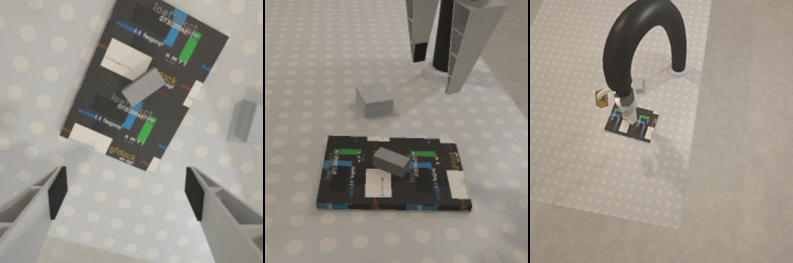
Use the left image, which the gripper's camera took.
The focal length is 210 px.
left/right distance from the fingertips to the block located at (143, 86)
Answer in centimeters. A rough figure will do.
right by 2 centimeters
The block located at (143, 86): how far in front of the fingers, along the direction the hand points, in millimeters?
approximately 140 millimeters
